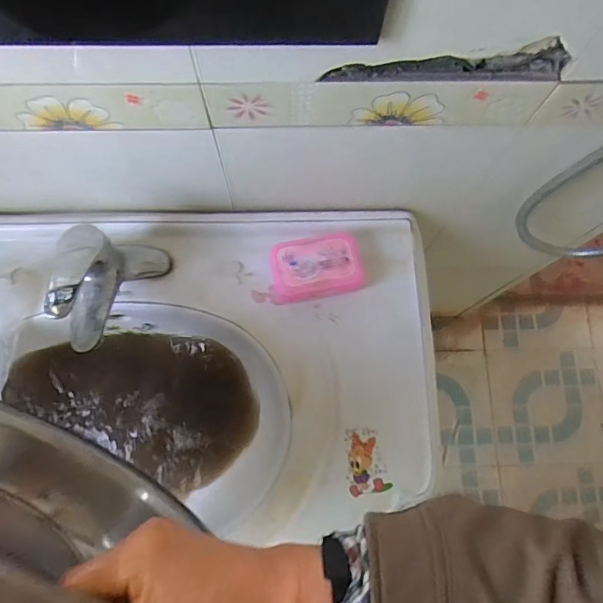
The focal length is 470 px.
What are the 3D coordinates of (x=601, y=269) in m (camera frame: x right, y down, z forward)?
(0.838, -0.090, 1.326)

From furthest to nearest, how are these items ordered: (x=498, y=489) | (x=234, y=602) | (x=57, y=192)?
(x=498, y=489) > (x=57, y=192) > (x=234, y=602)

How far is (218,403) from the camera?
2.101 feet

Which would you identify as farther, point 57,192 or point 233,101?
point 57,192

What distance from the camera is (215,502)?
605mm

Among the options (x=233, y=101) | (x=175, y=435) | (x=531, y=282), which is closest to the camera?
(x=233, y=101)

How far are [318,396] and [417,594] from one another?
31.2 centimetres

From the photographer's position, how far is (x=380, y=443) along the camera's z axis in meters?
0.563

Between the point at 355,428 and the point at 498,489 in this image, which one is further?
the point at 498,489

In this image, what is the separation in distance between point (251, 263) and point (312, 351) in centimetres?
14.0

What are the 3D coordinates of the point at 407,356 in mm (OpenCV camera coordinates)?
(130, 67, 582)

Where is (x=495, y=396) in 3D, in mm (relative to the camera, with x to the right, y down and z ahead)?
(526, 257, 1285)

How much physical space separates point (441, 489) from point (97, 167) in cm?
111.0

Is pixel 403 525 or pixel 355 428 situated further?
pixel 355 428

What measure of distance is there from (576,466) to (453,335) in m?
0.455

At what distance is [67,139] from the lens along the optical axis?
500 millimetres

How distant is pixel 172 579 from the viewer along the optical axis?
26.4 cm

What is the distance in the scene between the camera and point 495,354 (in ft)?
4.296

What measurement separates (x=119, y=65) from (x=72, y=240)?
0.192 m

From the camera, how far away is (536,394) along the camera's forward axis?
129.3 cm

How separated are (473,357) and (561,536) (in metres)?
1.068

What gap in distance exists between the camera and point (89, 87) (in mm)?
400

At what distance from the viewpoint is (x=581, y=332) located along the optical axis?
1.335 meters
